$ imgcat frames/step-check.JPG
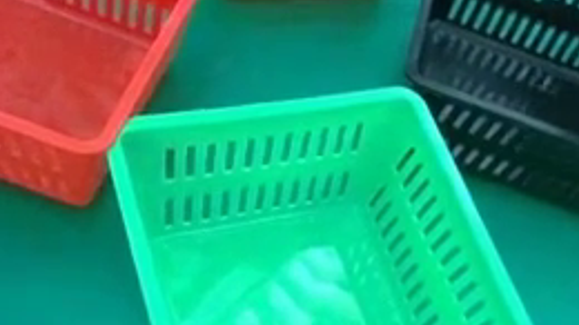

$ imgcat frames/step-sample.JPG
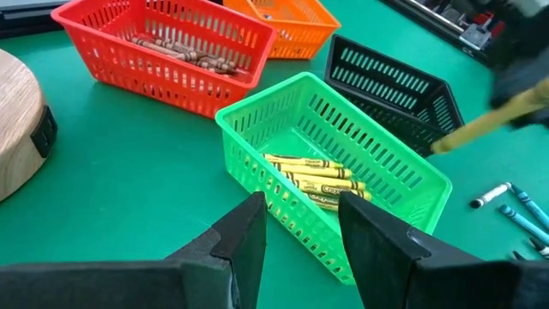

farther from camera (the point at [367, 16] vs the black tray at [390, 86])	the point at [367, 16]
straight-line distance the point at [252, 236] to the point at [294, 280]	0.13 m
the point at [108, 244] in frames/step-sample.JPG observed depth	0.17 m
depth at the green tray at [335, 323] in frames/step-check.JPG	0.27 m
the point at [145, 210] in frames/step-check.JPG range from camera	0.26 m
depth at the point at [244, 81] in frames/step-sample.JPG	0.29 m
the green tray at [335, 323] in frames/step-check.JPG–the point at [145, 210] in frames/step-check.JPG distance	0.08 m
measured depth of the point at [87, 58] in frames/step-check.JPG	0.31 m
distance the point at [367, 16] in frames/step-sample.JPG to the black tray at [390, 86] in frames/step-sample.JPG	0.32 m
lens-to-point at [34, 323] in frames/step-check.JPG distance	0.24 m
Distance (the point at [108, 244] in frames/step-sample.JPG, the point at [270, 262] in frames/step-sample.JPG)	0.11 m
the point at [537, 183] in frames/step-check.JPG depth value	0.31 m
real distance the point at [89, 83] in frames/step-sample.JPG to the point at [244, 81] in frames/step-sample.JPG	0.14 m
